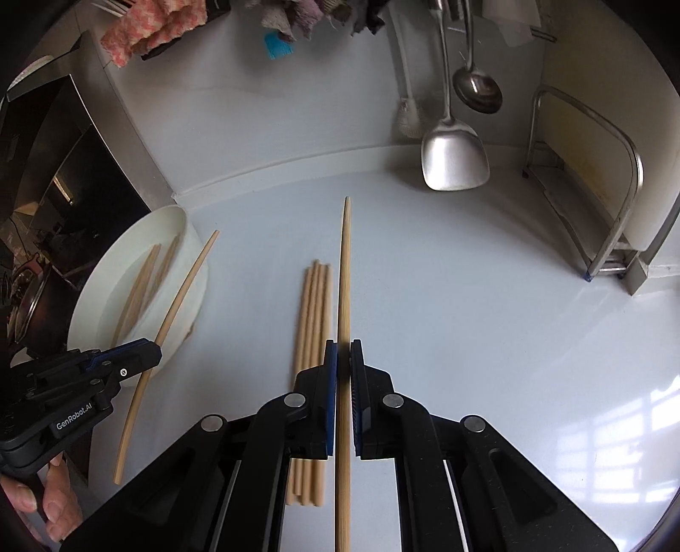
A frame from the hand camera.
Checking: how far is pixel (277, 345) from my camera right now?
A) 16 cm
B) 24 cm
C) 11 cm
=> B)
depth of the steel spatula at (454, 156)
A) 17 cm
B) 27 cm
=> B)
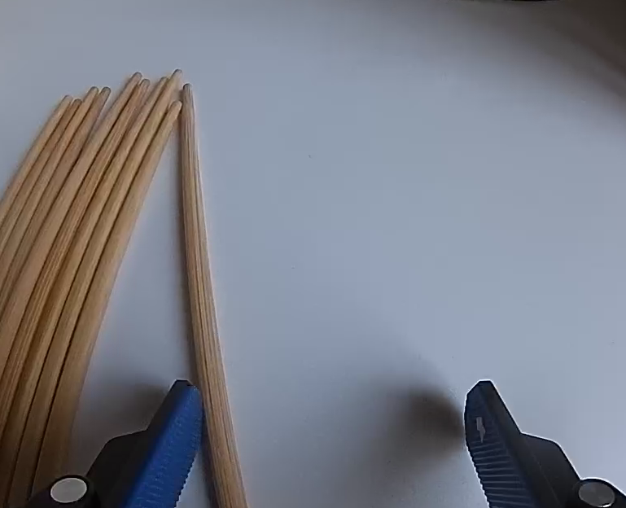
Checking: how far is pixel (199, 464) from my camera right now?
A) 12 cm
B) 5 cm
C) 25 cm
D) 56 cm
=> A)
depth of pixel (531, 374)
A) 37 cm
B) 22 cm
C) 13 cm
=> C)
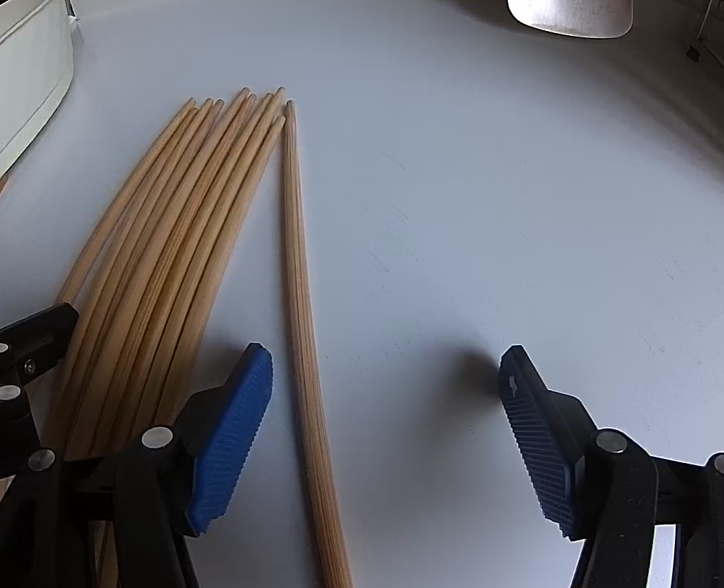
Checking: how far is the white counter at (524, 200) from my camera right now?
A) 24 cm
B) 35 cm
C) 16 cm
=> C)
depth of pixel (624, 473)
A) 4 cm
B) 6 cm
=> B)
